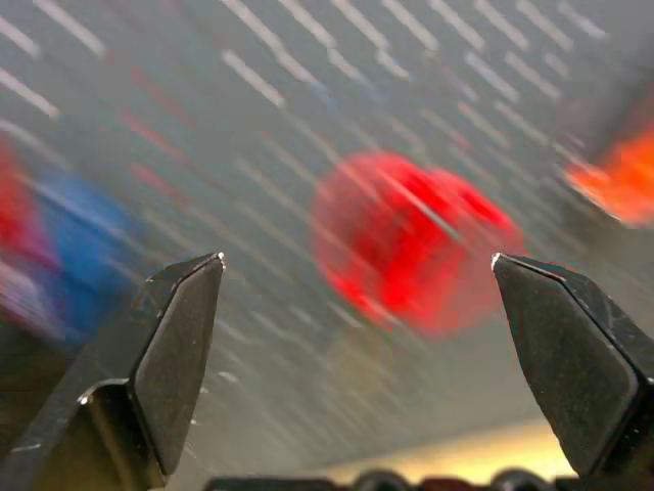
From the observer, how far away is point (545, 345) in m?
0.085

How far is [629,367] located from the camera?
62 mm

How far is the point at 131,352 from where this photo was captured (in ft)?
0.207

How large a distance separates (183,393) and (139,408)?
0.017 metres

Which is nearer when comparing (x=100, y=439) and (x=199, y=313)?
(x=100, y=439)

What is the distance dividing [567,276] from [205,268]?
0.078 metres

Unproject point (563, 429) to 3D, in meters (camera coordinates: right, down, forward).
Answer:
(0.047, 0.036, 0.078)

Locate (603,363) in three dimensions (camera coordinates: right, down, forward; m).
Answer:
(0.047, 0.020, 0.067)

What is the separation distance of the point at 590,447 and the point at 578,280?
1.21 inches

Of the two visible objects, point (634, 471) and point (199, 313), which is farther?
point (199, 313)

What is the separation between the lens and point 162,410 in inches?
2.71

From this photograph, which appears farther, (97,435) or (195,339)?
(195,339)

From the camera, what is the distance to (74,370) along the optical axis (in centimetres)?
6.1

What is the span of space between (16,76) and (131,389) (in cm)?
18.5

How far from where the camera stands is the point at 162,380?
68 mm

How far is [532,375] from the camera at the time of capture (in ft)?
0.295

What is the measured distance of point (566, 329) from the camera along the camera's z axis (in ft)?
0.253

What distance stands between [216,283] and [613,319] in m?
0.085

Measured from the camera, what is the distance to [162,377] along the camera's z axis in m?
0.069

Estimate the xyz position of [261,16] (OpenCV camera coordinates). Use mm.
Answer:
(-30, -105, 183)
